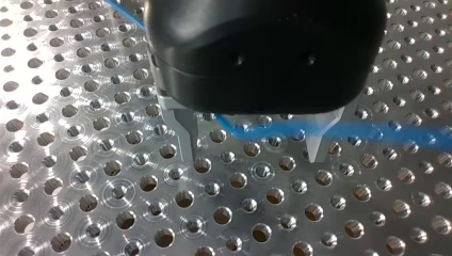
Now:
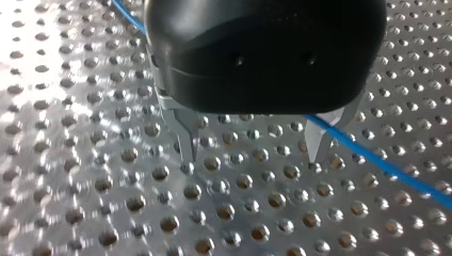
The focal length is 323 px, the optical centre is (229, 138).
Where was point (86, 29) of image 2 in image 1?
[100, 31]
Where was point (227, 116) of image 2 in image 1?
hidden
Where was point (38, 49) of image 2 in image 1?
[55, 57]
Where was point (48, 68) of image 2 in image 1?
[69, 75]
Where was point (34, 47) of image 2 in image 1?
[50, 55]
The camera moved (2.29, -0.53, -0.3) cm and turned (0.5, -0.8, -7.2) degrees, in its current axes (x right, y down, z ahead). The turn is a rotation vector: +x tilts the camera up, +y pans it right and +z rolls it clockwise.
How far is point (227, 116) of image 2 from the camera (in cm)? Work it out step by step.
In image 1: hidden, so can't triangulate
Depth ≈ 19.6 cm
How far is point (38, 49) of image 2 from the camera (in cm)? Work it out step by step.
In image 1: (55, 57)
Lens distortion: small
Without the rotation = (55, 57) rotated by (-0.5, 0.8, 7.2) degrees = (72, 40)
Disparity in x = 72 - 38 = 34 px
Pixels from centre = 72 - 229 = -157 px
Depth = (focal length * move right - pixels from centre * move ahead) / disparity = (323 * 2.29 - (-157) * (-0.3)) / 34 = (739.67 - 47.1) / 34 = 692.57 / 34 = 20.4 cm
